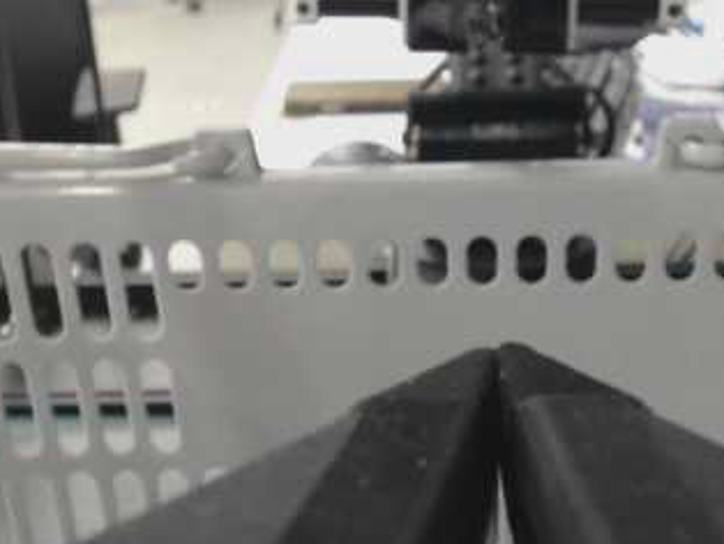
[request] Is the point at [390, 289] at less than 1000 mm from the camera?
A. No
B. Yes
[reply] B.
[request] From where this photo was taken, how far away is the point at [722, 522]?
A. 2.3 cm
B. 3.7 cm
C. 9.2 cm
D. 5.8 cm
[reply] C.
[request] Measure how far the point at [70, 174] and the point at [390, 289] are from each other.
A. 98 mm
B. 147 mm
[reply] A.
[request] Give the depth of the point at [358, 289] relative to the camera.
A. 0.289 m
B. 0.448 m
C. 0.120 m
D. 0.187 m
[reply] B.
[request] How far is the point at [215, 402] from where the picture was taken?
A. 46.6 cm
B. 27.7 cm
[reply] A.
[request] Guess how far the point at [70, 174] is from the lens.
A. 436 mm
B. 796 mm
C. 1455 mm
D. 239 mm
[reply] A.
